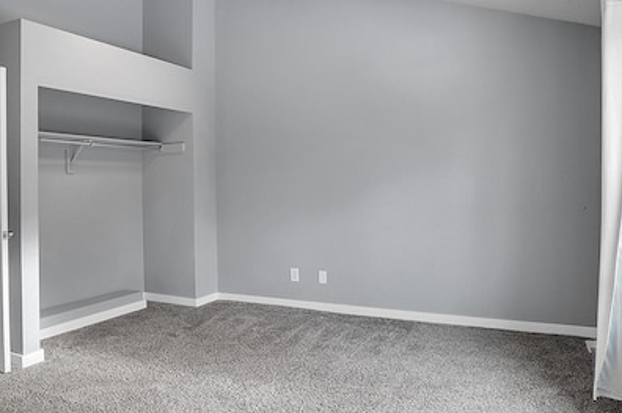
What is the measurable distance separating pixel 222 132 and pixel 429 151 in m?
2.00

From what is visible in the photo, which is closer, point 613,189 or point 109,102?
point 613,189

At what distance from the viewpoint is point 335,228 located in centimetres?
460

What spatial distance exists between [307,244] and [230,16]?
226 cm

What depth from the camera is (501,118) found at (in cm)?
401

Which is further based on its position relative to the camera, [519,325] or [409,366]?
[519,325]

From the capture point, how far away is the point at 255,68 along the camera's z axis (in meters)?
4.85

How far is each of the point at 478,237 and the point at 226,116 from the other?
8.35 ft

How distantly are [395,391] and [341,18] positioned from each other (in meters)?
3.06

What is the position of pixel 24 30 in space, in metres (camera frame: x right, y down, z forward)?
(-1.79, -1.10, 3.30)

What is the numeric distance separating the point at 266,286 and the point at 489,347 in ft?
6.86

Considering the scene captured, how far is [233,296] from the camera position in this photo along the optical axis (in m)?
5.06

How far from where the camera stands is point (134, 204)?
4.97 m

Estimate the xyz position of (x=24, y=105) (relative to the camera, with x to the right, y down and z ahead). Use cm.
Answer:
(-180, -64, 334)

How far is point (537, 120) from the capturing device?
12.8 feet

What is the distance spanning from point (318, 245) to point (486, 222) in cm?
145

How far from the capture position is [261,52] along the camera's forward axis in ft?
15.8

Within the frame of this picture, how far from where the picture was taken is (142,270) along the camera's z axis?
5064 mm

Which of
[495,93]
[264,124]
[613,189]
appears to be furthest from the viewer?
[264,124]

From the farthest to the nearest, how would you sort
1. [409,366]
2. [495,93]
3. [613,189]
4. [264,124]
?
[264,124] > [495,93] > [409,366] > [613,189]

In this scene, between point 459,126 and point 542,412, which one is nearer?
point 542,412

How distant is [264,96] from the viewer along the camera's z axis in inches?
190

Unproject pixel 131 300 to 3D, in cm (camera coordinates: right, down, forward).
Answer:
(-158, 82, 472)
